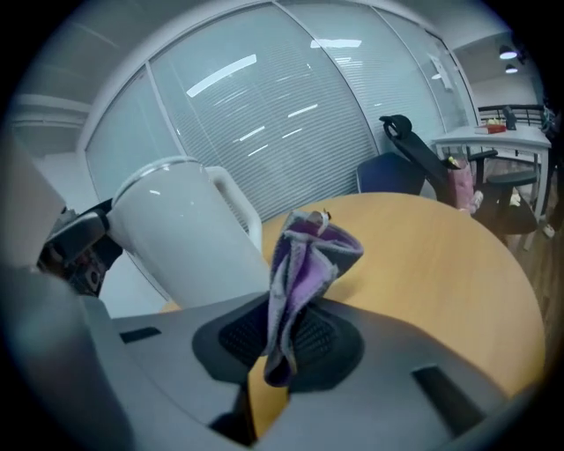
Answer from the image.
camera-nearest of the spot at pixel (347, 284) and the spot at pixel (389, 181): the spot at pixel (347, 284)
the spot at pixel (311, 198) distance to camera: 79 cm
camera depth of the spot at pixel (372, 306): 15 cm
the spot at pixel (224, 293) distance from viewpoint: 13 cm
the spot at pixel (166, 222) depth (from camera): 10 cm
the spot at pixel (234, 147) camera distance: 66 cm
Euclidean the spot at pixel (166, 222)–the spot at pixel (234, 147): 73 cm
